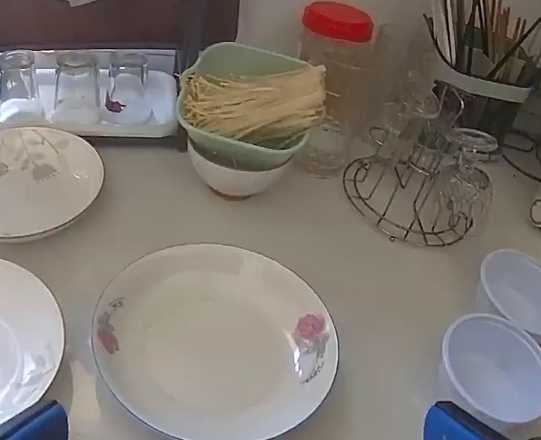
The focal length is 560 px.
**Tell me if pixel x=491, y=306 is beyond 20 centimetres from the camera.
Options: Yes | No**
Yes

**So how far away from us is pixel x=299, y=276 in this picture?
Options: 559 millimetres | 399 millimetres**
559 millimetres

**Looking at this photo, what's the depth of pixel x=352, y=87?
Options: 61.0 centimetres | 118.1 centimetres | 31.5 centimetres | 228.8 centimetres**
61.0 centimetres

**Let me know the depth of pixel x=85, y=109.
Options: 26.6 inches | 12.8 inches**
26.6 inches

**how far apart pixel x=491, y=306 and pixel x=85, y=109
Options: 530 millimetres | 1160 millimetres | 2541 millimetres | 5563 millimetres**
530 millimetres

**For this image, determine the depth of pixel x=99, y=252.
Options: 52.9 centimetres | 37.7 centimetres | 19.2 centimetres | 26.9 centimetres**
52.9 centimetres

